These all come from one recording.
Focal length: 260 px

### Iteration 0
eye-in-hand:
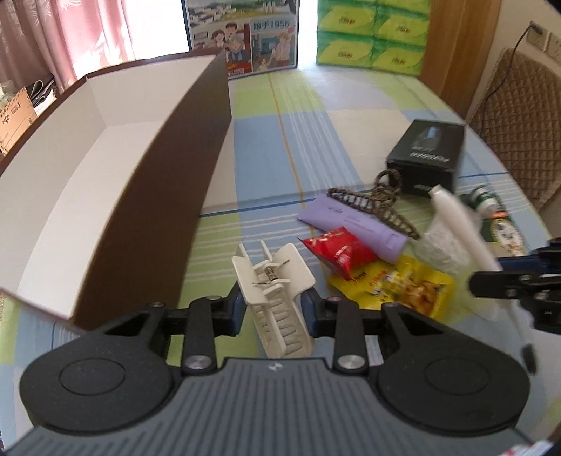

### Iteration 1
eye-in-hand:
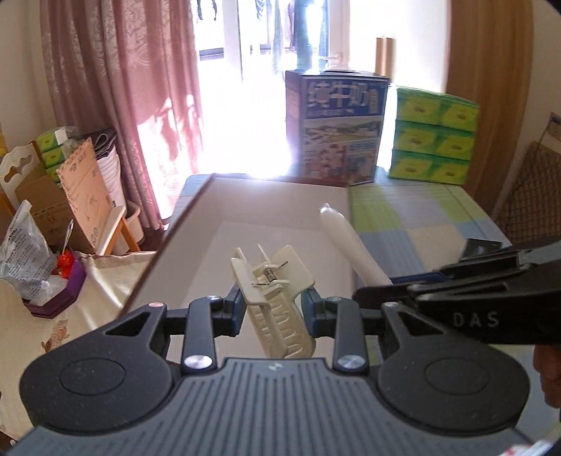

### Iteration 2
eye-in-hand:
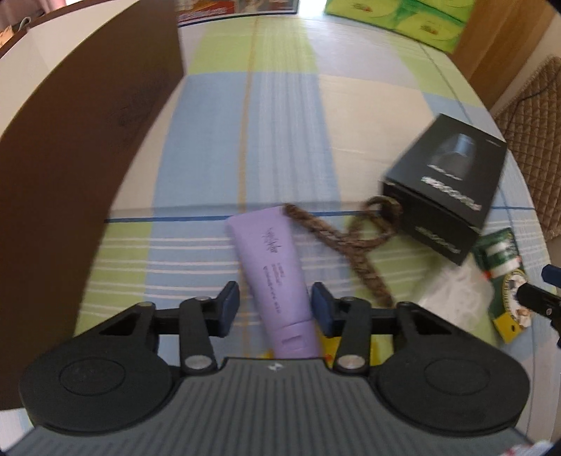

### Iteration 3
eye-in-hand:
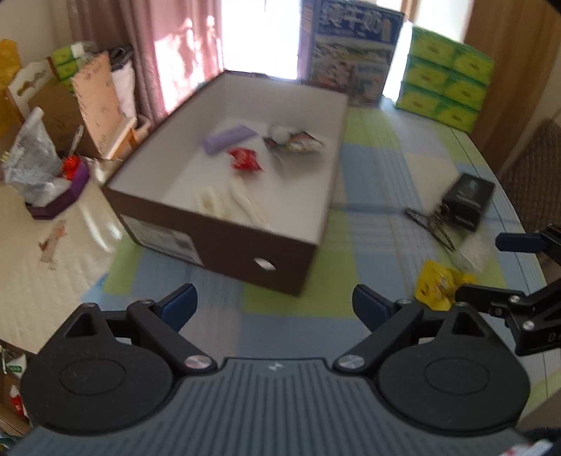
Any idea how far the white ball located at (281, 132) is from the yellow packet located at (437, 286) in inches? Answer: 14.0
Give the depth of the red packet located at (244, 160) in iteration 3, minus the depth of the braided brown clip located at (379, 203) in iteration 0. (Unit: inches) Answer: 5.2
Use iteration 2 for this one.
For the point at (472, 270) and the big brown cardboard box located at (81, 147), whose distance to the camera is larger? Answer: point at (472, 270)
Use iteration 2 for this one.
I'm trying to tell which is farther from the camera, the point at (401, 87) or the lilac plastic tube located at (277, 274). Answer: point at (401, 87)
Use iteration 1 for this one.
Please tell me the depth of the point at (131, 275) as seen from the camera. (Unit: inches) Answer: 29.9
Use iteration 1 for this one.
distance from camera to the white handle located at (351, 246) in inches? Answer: 6.6
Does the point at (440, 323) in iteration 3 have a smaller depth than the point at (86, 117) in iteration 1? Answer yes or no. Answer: Yes.
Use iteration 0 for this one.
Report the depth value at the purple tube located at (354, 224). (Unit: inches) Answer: 9.2
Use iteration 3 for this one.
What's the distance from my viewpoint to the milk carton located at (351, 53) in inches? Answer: 18.6
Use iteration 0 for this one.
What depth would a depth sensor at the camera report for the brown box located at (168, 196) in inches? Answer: 7.3
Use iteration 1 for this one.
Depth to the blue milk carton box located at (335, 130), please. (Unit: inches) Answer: 20.4
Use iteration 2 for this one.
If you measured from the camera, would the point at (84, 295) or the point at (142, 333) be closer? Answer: point at (142, 333)
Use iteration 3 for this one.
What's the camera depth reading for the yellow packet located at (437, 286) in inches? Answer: 11.7
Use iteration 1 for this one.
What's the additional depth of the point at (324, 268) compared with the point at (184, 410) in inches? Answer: 15.2
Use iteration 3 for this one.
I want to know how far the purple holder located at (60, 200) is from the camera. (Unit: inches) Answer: 26.1
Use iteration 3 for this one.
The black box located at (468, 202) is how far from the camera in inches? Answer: 13.3
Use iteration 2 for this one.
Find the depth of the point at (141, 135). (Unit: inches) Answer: 7.7
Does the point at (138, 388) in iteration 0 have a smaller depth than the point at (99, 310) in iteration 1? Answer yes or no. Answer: Yes.
